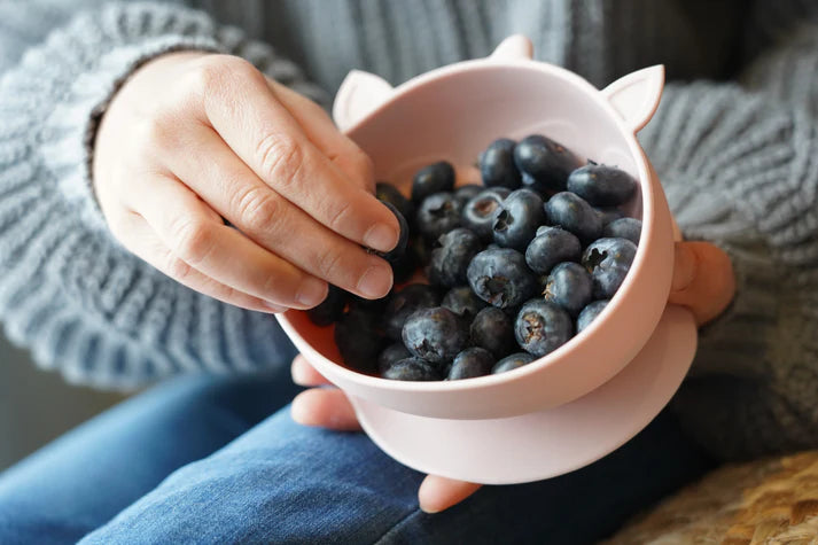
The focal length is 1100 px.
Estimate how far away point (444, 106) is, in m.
0.359
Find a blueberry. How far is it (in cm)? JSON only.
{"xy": [501, 278], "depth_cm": 31.0}
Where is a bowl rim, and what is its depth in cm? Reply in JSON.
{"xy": [602, 316], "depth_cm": 28.0}
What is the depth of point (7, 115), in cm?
44.0
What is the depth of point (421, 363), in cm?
30.8
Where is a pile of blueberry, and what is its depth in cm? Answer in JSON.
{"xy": [492, 265], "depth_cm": 31.0}
